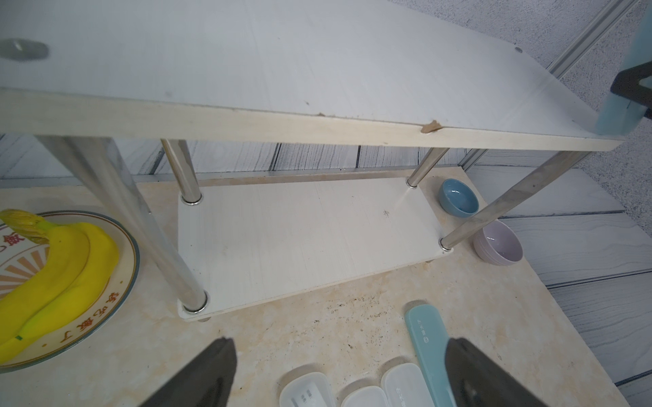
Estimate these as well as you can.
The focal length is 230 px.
Considering only the vertical axis of the image, is the banana near <64, 273> down or up from the plate near <64, 336>?
up
hey, quick one: if someone slid the banana near <64, 273> over to the teal case near <424, 323>, would it be getting closer to the camera or farther from it?
farther
Tell me: left or right, which way does the banana near <64, 273> have to move in this photo to be in line with the gripper?
right
As seen in the picture, which way should the gripper move horizontally to make room between itself and the teal case near <424, 323>?
left
Is the robot hand farther left than the plate near <64, 336>?
nope
Seen from the camera, does the plate near <64, 336> appear closer or farther than the teal case near <424, 323>?
closer
